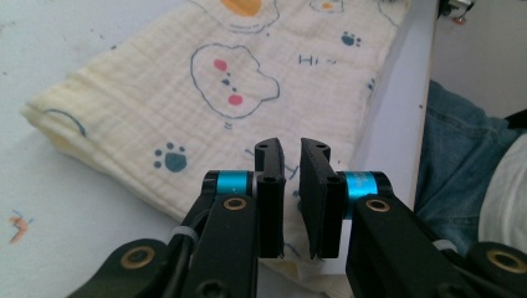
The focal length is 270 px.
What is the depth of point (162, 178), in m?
0.120
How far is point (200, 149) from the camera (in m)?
0.136
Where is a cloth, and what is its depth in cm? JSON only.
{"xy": [242, 72], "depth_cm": 17.0}
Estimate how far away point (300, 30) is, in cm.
20.8
